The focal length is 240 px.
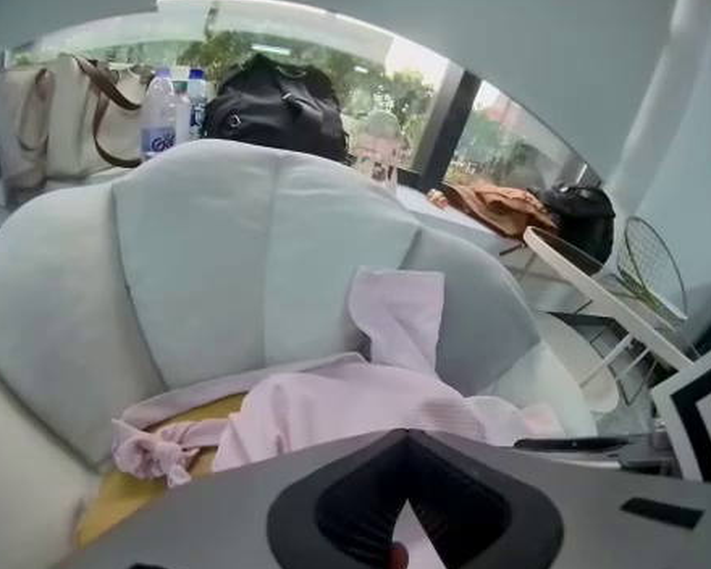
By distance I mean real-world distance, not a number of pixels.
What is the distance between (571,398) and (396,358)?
0.267 metres

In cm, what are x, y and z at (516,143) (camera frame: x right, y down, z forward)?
(74.0, -71.8, 95.6)

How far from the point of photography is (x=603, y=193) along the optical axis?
664mm

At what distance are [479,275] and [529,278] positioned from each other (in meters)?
0.643

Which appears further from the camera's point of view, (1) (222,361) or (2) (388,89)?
(2) (388,89)

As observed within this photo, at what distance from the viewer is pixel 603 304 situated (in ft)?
0.912

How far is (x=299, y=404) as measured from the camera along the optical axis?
0.218 m

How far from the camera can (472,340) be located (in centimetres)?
30.0

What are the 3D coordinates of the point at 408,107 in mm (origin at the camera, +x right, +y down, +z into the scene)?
(164, -644, 782)

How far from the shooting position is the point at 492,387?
29.2 cm

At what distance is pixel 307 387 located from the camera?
9.63 inches

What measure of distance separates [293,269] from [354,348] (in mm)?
133

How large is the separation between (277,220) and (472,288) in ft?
0.958

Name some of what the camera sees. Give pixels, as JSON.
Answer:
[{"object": "black bag", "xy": [275, 94]}, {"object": "beige handbag", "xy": [57, 105]}, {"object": "window", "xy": [364, 73]}]

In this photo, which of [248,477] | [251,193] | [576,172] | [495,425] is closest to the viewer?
[248,477]

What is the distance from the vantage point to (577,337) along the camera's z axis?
2.087 ft

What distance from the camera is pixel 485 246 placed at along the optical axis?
650 millimetres

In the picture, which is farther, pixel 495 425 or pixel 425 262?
pixel 425 262
